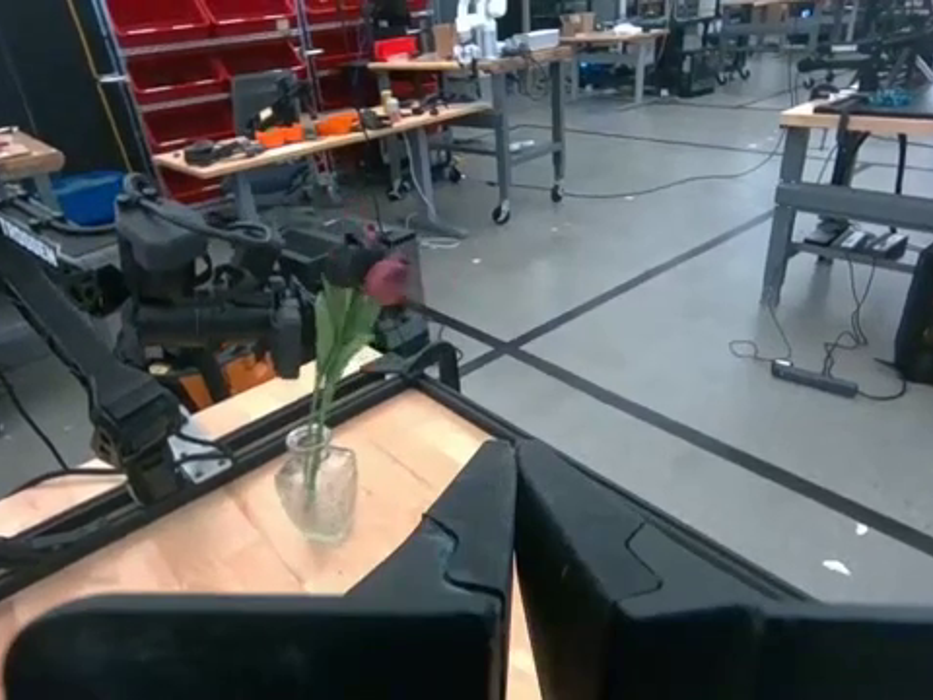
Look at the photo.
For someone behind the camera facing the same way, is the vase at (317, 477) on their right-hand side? No
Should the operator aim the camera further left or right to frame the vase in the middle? Left
